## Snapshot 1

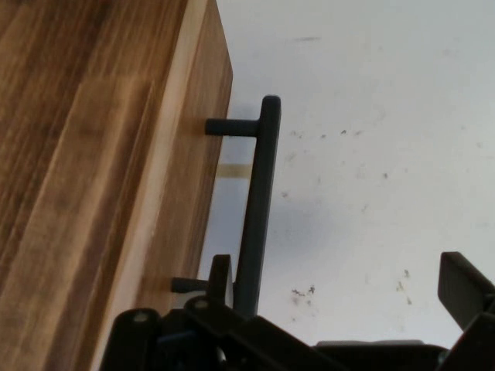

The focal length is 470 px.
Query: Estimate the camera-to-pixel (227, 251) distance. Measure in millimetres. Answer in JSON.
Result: {"value_mm": 375}
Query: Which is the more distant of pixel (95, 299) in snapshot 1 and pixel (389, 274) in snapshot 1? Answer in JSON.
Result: {"value": "pixel (389, 274) in snapshot 1"}
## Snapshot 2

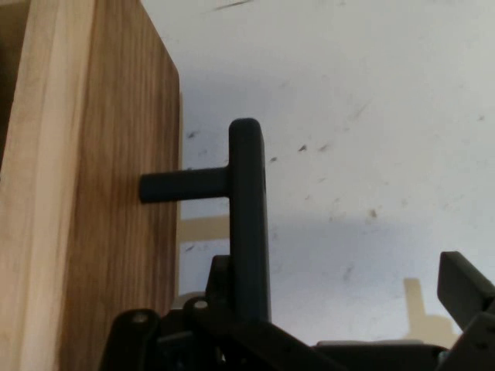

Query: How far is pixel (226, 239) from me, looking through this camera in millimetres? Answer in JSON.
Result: {"value_mm": 263}
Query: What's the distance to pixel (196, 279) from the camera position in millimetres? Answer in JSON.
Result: {"value_mm": 257}
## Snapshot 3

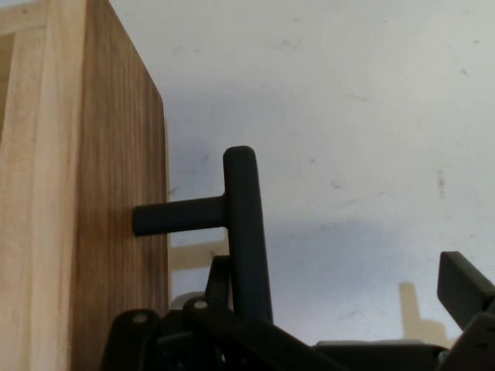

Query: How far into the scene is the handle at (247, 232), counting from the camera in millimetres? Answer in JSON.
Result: {"value_mm": 180}
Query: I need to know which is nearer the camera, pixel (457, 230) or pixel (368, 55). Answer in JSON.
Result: {"value": "pixel (457, 230)"}
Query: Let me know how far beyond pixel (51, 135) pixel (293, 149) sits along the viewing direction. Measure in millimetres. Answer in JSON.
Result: {"value_mm": 122}
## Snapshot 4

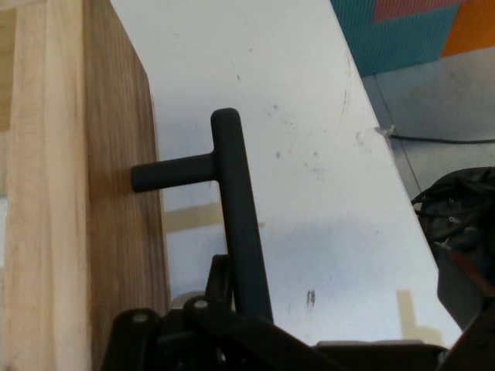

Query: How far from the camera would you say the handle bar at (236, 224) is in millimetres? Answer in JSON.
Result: {"value_mm": 183}
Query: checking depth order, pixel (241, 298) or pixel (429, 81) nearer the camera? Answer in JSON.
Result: {"value": "pixel (241, 298)"}
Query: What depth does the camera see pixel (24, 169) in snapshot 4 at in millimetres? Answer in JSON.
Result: {"value_mm": 156}
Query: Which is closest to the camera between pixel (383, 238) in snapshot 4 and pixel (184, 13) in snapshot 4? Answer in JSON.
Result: {"value": "pixel (383, 238) in snapshot 4"}
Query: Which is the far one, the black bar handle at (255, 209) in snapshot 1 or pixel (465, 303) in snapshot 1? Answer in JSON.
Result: {"value": "black bar handle at (255, 209) in snapshot 1"}
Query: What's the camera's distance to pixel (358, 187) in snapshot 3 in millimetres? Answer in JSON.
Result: {"value_mm": 265}
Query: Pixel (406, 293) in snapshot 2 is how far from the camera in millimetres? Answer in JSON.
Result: {"value_mm": 235}
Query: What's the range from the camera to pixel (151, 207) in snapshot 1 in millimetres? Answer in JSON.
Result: {"value_mm": 263}
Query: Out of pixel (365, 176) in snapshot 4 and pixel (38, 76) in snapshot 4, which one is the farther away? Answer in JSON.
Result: {"value": "pixel (365, 176) in snapshot 4"}
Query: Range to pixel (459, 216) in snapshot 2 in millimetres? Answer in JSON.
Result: {"value_mm": 244}
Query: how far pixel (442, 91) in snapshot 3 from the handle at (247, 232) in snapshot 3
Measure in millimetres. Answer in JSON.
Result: {"value_mm": 172}
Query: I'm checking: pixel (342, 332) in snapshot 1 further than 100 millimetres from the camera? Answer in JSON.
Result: {"value": true}
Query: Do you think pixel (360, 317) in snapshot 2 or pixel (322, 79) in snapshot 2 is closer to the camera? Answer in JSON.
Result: {"value": "pixel (360, 317) in snapshot 2"}
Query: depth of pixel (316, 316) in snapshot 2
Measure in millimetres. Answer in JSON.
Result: {"value_mm": 238}
